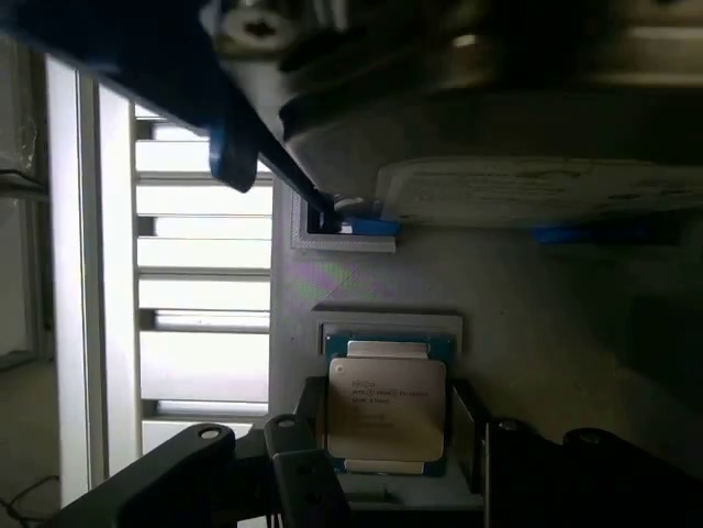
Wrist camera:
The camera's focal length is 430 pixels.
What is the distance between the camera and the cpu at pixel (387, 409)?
Around 146 millimetres
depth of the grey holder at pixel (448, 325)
Around 163 millimetres
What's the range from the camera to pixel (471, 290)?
Around 171 millimetres
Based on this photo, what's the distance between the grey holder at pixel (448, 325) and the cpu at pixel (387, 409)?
Around 40 millimetres
